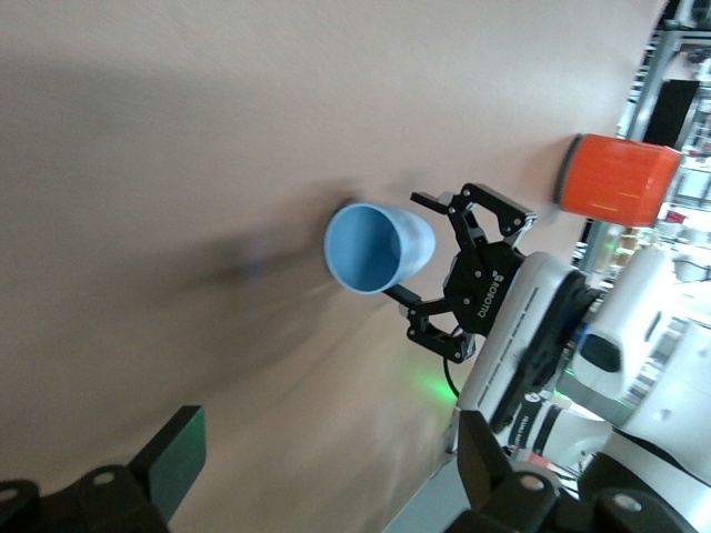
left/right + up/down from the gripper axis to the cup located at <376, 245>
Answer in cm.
It's 2.7 cm to the right and 6.4 cm up in the gripper's frame.
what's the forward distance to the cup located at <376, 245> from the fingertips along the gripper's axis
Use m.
0.269 m in the pointing direction.
